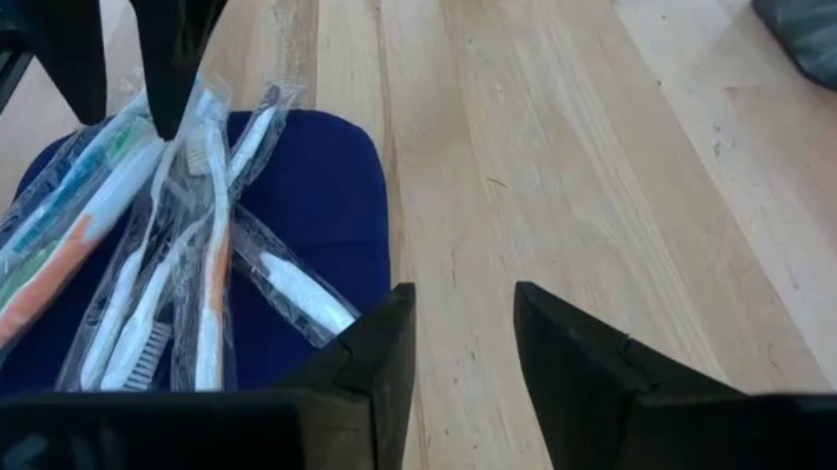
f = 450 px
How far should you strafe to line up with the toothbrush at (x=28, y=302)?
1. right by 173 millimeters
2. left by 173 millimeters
2
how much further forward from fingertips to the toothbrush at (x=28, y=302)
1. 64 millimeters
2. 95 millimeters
1
